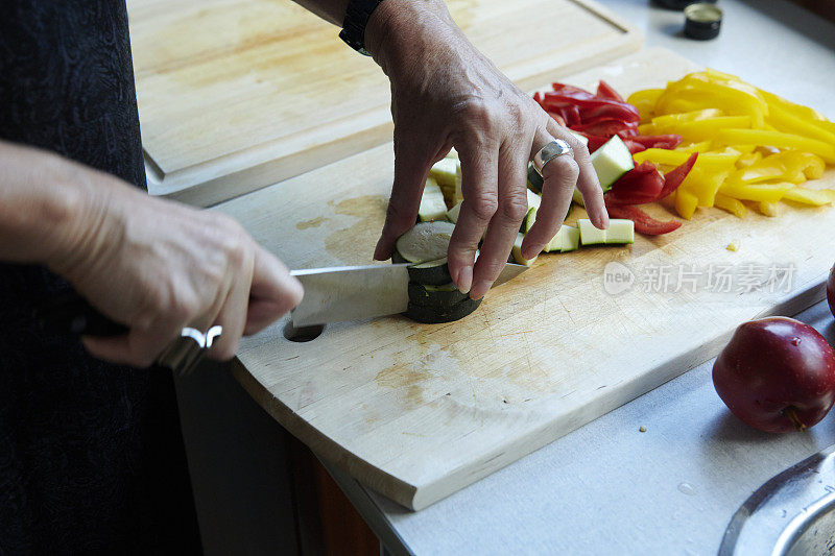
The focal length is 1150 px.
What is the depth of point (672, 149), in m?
0.804
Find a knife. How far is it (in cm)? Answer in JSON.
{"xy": [314, 305], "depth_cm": 66.6}
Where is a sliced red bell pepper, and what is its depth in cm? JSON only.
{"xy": [648, 184], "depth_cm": 76.9}
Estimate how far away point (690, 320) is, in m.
0.700
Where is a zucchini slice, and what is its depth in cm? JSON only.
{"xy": [439, 313], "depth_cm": 69.5}
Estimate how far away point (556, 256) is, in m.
0.752
